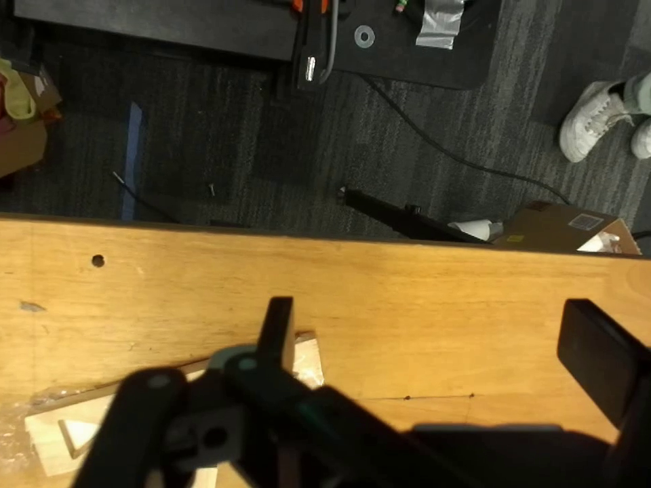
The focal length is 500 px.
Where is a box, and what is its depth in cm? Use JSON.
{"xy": [551, 228], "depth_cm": 128.6}
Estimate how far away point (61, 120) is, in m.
1.115
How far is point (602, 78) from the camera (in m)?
1.466
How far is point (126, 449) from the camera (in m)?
0.087
